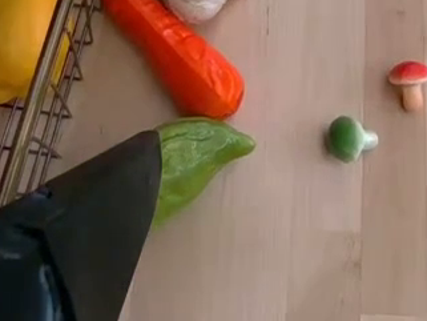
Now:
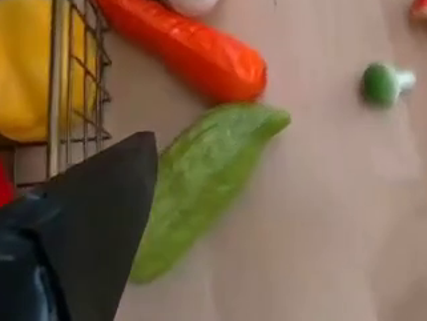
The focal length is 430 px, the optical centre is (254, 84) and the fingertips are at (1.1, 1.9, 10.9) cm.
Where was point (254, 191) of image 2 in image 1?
[201, 208]
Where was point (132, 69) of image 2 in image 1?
[112, 56]
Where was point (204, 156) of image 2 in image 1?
[164, 161]
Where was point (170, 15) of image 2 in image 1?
[166, 14]
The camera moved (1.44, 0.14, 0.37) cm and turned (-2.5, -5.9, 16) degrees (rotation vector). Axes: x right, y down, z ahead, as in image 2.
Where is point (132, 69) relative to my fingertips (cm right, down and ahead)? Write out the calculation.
Match in image 1: (112, 56)
Lens distortion: small
Corrected for the turn = (112, 56) rotated by (2.5, 5.9, -16) degrees = (154, 72)
Shift in x = 154 - 132 = 22 px
Pixels from centre = 154 - 254 = -100 px
Depth = (focal length × move right - pixels from centre × move ahead) / shift = (430 × 1.44 - (-100) × 0.37) / 22 = (619.2 - (-37)) / 22 = 656.2 / 22 = 29.8 cm
Right of the camera = (x - centre x) × depth / focal length = (132 - 254) × 29.8 / 430 = -8.5 cm
Down from the camera = (y - centre y) × depth / focal length = (69 - 84) × 29.8 / 430 = -1.0 cm
Offset = (right, down, depth) - fingertips = (-8.5, -1.0, 29.8) - (1.1, 1.9, 10.9) = (-9.6, -2.9, 18.9) cm
Between the fingers? no
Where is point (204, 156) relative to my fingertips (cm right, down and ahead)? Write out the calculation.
Match in image 1: (164, 161)
Lens distortion: small
Corrected for the turn = (164, 161) rotated by (2.5, 5.9, -16) degrees = (231, 156)
Shift in x = 231 - 204 = 27 px
Pixels from centre = 231 - 254 = -23 px
Depth = (focal length × move right - pixels from centre × move ahead) / shift = (430 × 1.44 - (-23) × 0.37) / 27 = (619.2 - (-8.51)) / 27 = 627.71 / 27 = 23.2 cm
Right of the camera = (x - centre x) × depth / focal length = (204 - 254) × 23.2 / 430 = -2.7 cm
Down from the camera = (y - centre y) × depth / focal length = (156 - 84) × 23.2 / 430 = 3.9 cm
Offset = (right, down, depth) - fingertips = (-2.7, 3.9, 23.2) - (1.1, 1.9, 10.9) = (-3.8, 2.0, 12.3) cm
Between the fingers? no
